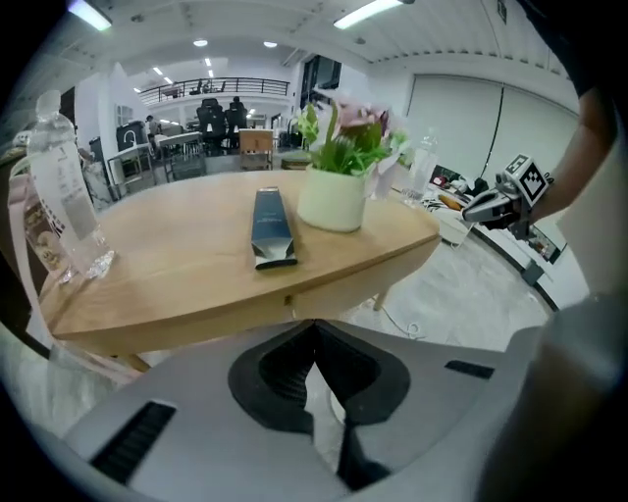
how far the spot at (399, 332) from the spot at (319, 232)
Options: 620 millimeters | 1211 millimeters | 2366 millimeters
620 millimeters
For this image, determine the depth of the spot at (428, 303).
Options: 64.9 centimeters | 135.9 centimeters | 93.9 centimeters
64.9 centimeters
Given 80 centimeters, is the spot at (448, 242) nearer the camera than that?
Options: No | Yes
No
